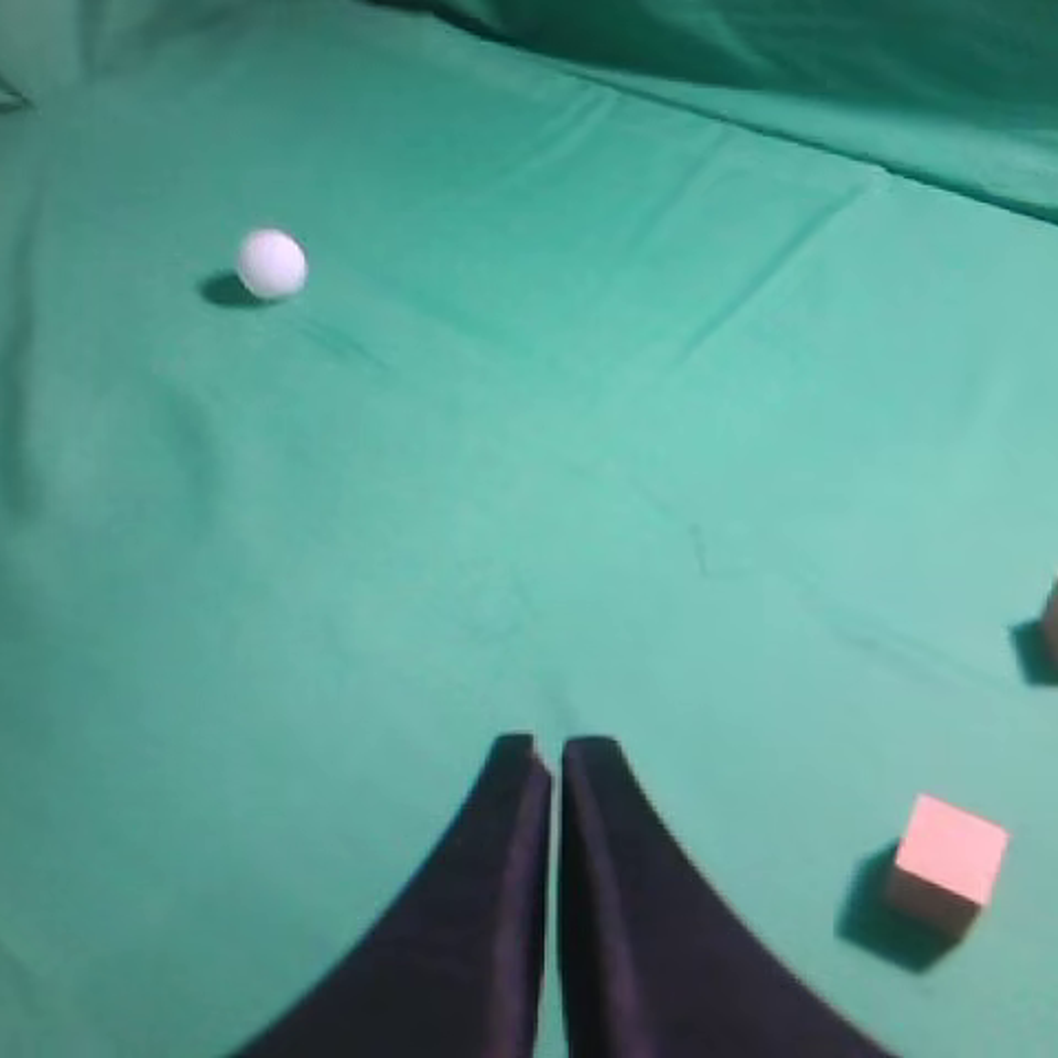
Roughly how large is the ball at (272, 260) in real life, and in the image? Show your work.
Actual size ≈ 4.1 cm
Edges: (272, 230), (272, 298)
Size in pixels = 298 − 230 = 68 px
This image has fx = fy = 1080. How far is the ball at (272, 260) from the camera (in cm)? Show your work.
Distance from the camera = focal length × actual size / size in pixels = 1080 × 4.1 / 68 = 65.1 cm
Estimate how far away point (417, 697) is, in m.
0.463
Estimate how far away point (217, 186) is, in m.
0.802
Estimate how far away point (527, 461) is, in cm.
56.6
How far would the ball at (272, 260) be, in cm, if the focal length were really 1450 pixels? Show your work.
Distance from the camera = focal length × actual size / size in pixels = 1450 × 4.1 / 68 = 87.4 cm
